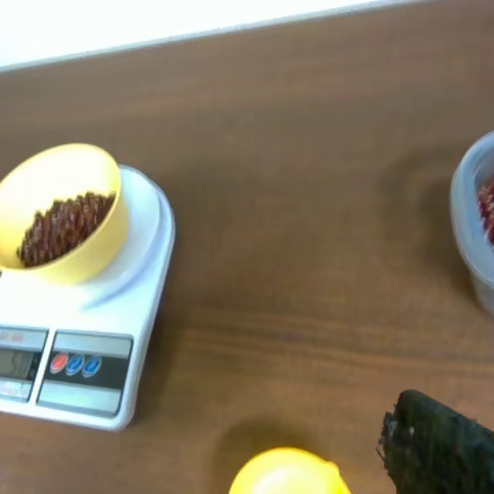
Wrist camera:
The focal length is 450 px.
In my own camera frame, to point at the small yellow scoop at (287, 471) I have to go down.
The pale yellow bowl at (70, 170) lies roughly 0.31 metres from the fingertips.
Measured from the fingertips, the white scale at (55, 357) is 0.26 metres away.
To reach the small yellow scoop at (287, 471), the hand has to go right.
For the fingertips to be even with the small yellow scoop at (287, 471), the arm must advance 0.09 metres.
